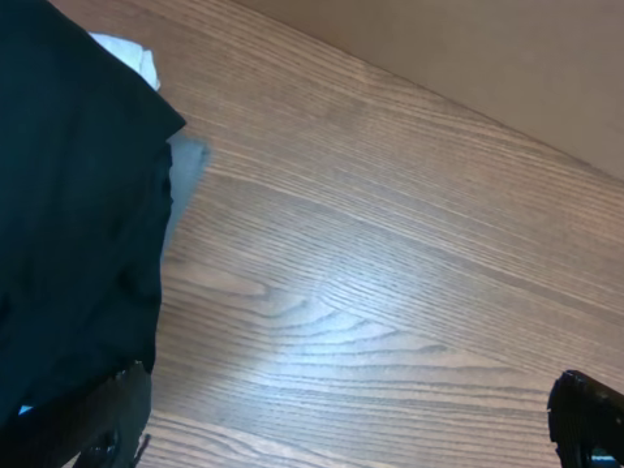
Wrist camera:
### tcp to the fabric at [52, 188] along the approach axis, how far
~5.2 in

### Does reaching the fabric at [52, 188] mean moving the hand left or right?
Left

